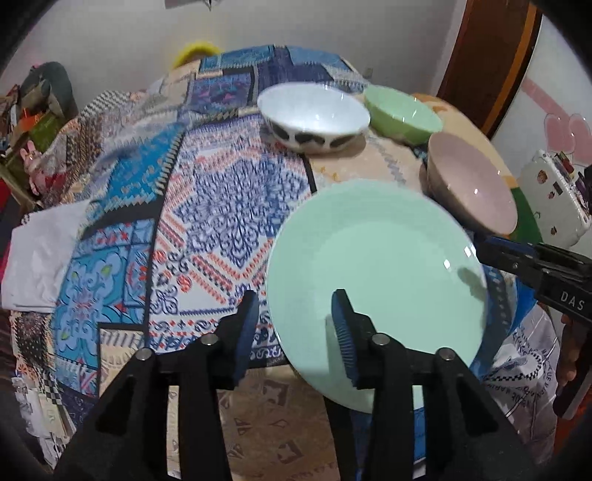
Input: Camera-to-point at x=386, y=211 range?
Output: approximately 19.8 cm
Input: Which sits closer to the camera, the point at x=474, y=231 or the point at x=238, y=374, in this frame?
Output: the point at x=238, y=374
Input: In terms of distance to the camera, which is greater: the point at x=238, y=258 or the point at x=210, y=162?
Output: the point at x=210, y=162
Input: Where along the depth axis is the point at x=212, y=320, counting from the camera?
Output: approximately 16.7 cm
